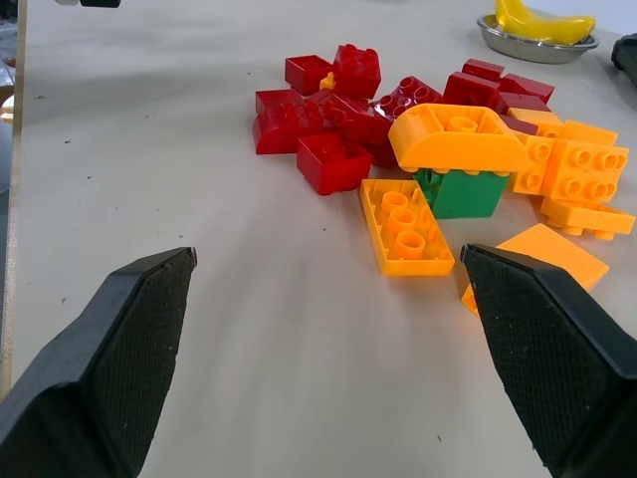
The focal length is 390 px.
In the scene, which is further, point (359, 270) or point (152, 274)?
point (359, 270)

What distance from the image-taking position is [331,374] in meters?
0.139

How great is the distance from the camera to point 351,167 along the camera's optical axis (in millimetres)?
212

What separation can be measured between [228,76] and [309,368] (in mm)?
272

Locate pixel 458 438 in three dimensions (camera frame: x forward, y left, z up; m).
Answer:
(0.126, -0.047, -0.065)

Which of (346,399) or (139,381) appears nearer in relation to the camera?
(139,381)

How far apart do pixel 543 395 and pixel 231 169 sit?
0.198m

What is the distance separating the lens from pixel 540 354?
7.0 cm

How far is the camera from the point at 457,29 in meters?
0.501

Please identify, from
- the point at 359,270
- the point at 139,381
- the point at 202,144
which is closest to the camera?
the point at 139,381

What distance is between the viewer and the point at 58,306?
5.94 inches

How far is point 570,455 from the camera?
0.063 meters

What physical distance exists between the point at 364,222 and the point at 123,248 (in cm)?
11.5

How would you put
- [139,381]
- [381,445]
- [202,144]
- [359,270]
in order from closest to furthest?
[139,381], [381,445], [359,270], [202,144]

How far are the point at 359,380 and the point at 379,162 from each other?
0.142 metres

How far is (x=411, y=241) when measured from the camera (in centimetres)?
18.1

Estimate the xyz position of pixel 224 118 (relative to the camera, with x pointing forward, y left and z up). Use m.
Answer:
(0.277, 0.063, 0.085)

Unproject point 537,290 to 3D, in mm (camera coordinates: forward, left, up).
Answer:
(71, -41, -9)

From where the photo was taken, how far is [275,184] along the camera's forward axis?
225 mm

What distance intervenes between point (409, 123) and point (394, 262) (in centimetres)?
6.9

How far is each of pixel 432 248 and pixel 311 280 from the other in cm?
5.8

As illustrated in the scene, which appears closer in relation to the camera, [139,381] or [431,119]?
[139,381]

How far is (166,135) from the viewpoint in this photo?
9.82 inches
